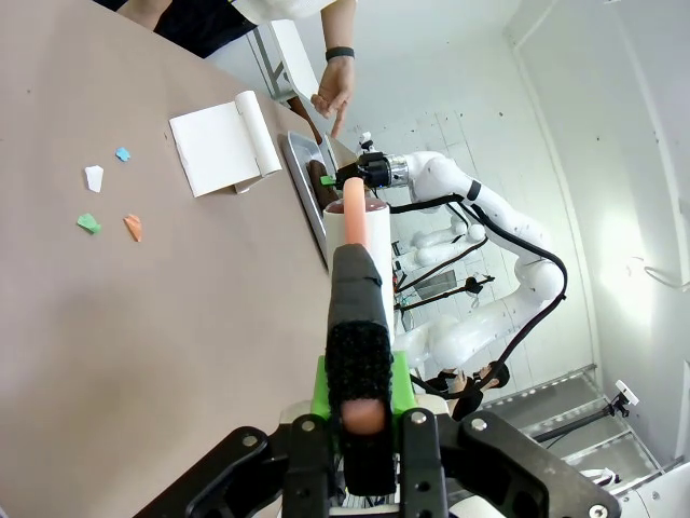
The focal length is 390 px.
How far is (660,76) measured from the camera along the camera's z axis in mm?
1481

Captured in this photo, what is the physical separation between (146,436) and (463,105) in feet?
13.176

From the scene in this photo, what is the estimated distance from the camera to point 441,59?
11.338ft

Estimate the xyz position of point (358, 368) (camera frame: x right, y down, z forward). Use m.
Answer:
(0.002, 0.026, 0.109)

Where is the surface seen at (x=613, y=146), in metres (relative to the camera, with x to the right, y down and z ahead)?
(1.920, -0.978, 2.301)

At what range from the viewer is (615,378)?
3.324 meters

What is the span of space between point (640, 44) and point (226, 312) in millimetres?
2544

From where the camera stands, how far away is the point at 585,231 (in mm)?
3283

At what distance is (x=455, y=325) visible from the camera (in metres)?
1.099

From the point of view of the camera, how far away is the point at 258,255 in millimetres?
553

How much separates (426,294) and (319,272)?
2.530 m

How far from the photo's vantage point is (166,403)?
28.6cm

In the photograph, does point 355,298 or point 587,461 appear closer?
point 355,298

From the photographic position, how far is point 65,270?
22.2 cm

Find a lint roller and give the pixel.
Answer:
(361, 231)

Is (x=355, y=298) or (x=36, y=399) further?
(x=36, y=399)

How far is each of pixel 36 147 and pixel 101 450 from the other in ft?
0.729

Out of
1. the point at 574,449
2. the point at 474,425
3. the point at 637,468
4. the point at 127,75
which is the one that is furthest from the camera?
the point at 574,449
